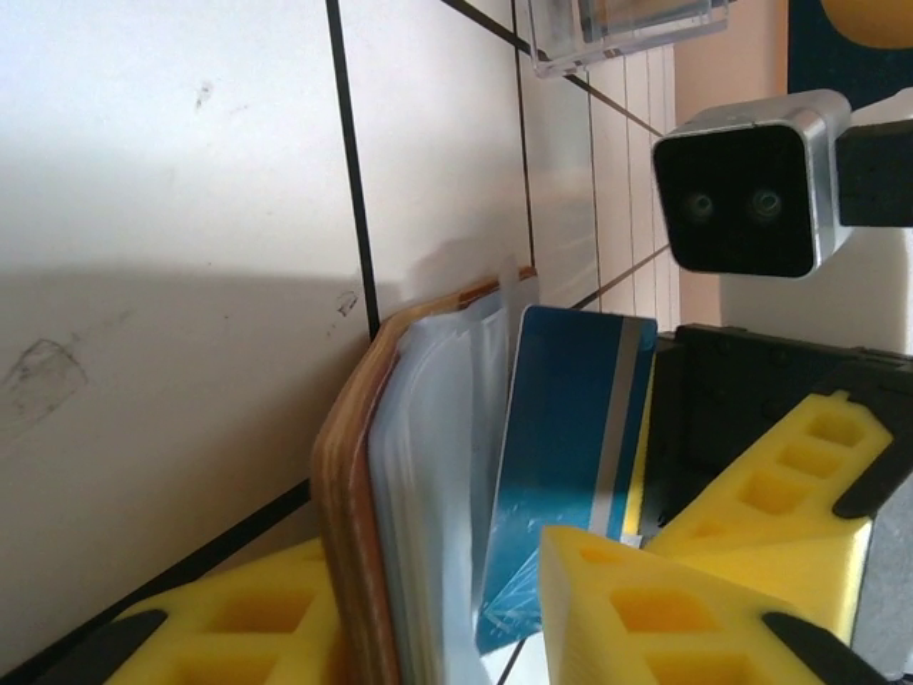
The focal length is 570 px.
| tool tip to the blue credit card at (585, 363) along axis | 5.2 centimetres |
| the blue credit card lateral position vs fingertips | 3.0 centimetres to the right |
| fingers-to-blue credit card vertical offset, tool frame | 0.8 centimetres up |
